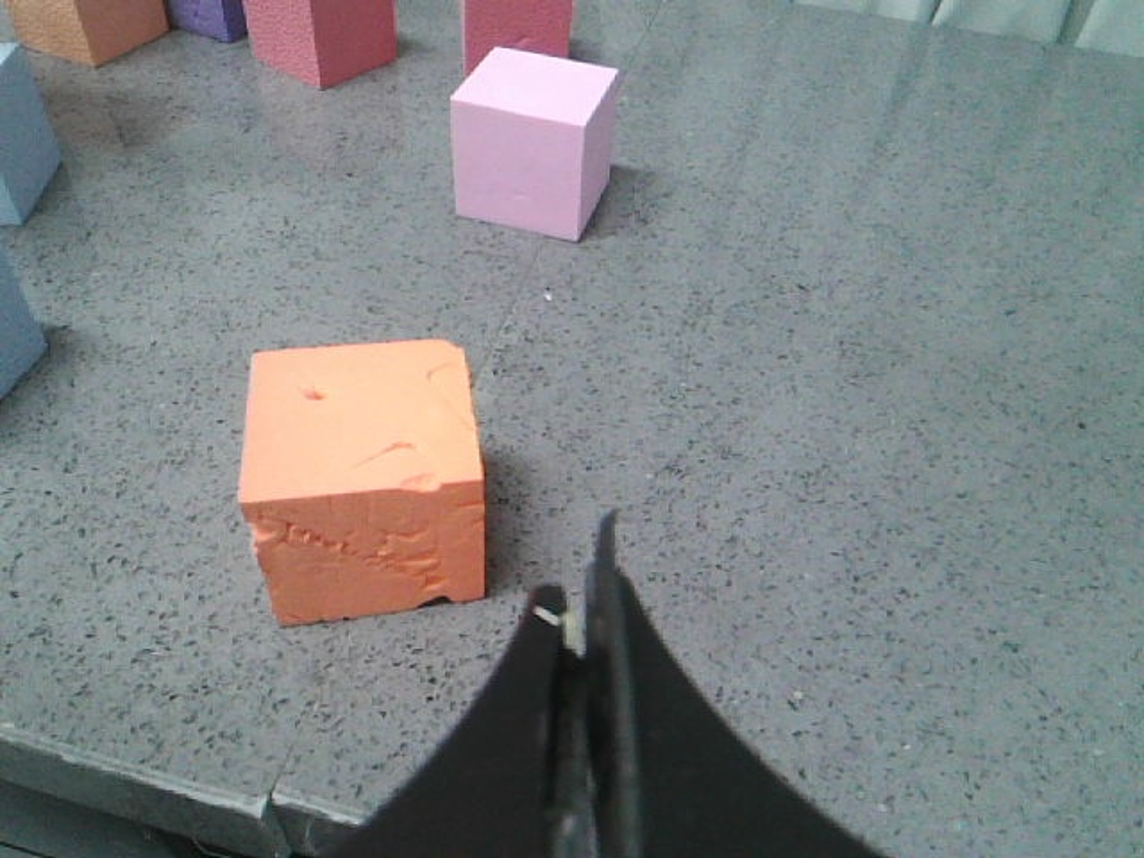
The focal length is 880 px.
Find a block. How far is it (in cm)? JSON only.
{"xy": [363, 474], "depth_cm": 23.5}
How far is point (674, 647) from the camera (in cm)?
27.1
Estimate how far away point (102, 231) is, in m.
0.41
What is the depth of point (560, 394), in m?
0.35
